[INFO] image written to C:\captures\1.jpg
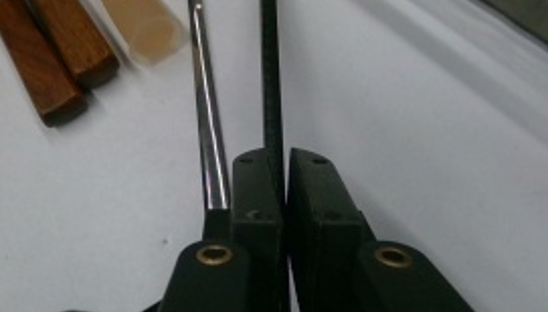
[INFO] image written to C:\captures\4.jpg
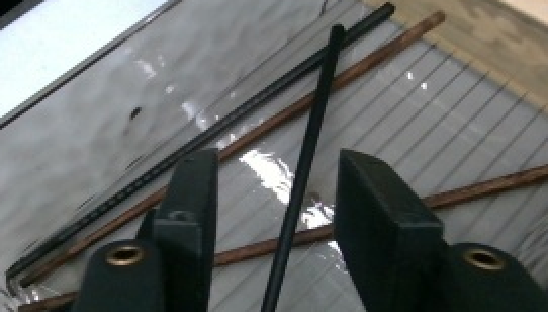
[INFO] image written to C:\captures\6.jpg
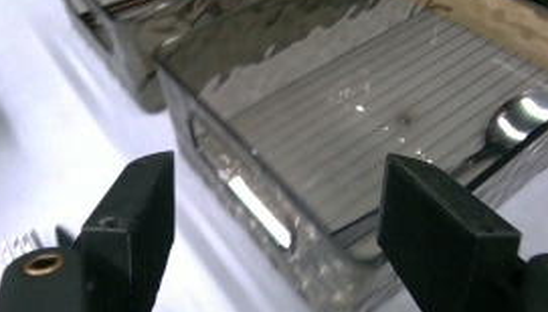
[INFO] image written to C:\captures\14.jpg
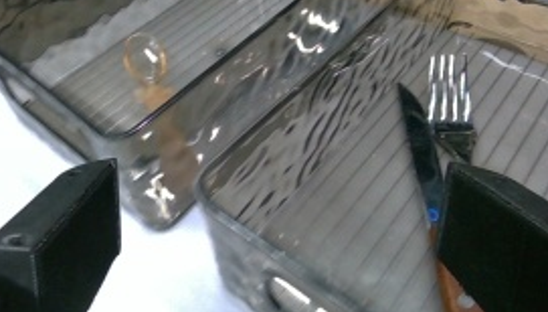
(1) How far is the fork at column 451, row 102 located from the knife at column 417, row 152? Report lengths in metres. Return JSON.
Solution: {"result_m": 0.051}
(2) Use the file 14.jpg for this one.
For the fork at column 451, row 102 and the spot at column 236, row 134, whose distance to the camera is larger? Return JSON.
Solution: {"result": "fork at column 451, row 102"}
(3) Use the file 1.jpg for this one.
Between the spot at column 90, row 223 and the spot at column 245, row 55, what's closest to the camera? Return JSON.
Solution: {"result": "spot at column 90, row 223"}
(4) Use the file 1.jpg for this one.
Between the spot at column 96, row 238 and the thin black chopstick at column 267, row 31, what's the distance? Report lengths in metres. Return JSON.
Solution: {"result_m": 0.089}
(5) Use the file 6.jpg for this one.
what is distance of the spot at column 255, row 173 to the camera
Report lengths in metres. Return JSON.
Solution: {"result_m": 0.182}
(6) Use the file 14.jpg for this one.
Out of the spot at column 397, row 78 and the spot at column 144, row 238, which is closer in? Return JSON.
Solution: {"result": "spot at column 144, row 238"}
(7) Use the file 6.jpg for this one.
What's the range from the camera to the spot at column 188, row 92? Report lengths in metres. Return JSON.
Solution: {"result_m": 0.202}
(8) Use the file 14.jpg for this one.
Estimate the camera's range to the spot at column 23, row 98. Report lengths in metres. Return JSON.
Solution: {"result_m": 0.234}
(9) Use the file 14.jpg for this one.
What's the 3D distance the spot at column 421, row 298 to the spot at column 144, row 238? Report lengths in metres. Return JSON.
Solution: {"result_m": 0.135}
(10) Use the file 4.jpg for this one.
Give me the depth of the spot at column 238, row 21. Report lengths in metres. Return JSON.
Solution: {"result_m": 0.205}
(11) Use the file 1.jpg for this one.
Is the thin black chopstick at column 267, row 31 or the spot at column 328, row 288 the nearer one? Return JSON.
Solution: {"result": "spot at column 328, row 288"}
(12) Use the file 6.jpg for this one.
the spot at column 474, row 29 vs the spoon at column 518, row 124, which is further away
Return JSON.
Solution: {"result": "spot at column 474, row 29"}
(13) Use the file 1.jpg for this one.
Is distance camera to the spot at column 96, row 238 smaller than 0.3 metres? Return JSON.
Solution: {"result": true}
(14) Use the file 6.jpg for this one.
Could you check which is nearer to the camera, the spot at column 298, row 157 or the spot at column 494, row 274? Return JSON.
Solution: {"result": "spot at column 494, row 274"}
